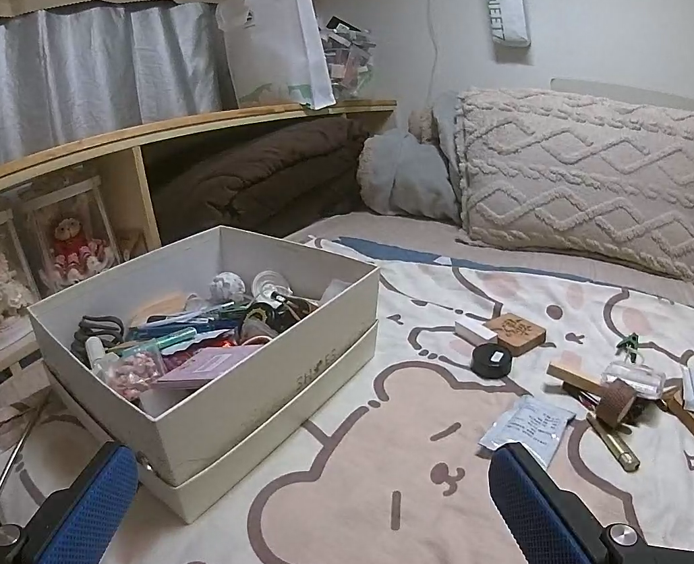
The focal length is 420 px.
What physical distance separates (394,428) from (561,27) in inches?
50.40

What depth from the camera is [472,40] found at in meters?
1.162

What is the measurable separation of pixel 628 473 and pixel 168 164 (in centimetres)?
104.5

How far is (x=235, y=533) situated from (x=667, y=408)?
0.441 m

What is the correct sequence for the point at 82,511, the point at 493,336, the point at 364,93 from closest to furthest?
the point at 82,511 → the point at 493,336 → the point at 364,93

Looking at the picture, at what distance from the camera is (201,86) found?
1044 millimetres

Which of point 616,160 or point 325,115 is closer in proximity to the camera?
point 616,160

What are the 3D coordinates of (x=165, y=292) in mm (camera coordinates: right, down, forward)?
(-239, 10, 516)

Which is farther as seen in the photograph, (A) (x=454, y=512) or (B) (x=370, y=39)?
(B) (x=370, y=39)

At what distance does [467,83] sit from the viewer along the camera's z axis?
124.2 cm

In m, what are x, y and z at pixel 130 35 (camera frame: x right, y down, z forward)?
(-0.543, -0.668, 0.848)

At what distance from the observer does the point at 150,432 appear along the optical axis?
0.238 meters

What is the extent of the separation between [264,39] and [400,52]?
0.582 metres

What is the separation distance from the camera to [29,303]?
0.570 meters

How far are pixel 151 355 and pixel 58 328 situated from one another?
0.150m

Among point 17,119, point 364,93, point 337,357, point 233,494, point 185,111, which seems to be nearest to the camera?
point 233,494

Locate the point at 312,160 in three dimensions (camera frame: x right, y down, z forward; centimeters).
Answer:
(-7.7, -28.4, 94.5)

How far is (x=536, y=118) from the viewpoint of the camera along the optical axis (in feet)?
2.636

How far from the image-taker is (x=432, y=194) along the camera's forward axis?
1004 millimetres

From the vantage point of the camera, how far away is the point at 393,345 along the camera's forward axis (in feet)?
1.693

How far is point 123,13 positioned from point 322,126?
62.7cm

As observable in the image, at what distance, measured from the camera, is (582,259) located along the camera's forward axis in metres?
0.792

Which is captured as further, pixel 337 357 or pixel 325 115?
pixel 325 115
